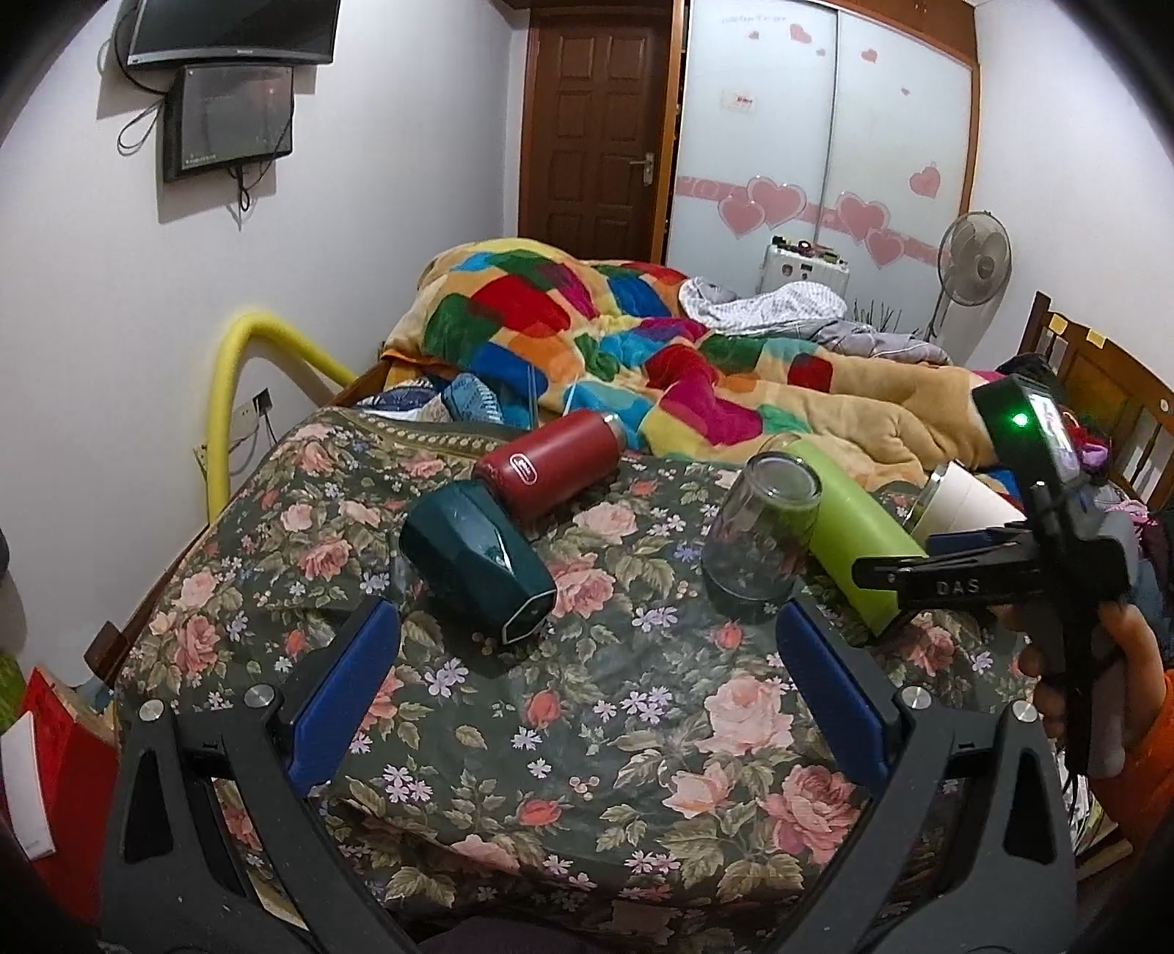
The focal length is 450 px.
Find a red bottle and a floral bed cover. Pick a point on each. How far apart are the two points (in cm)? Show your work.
Red bottle: pixel (550, 470), depth ~ 32.8 cm
Floral bed cover: pixel (624, 734), depth ~ 22.2 cm
Offset in the image plane ~ 15.5 cm
Depth offset = 32.8 - 22.2 = 10.6 cm
Straight-line distance = sqrt(offset in the image plane**2 + depth offset**2) = sqrt(15.5**2 + 10.6**2) = 18.8 cm
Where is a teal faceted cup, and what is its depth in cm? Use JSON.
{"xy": [477, 566], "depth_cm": 24.3}
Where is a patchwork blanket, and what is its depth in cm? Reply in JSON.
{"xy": [624, 346], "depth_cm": 83.9}
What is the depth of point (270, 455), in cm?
47.9
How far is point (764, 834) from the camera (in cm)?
17.0
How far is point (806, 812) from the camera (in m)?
0.176
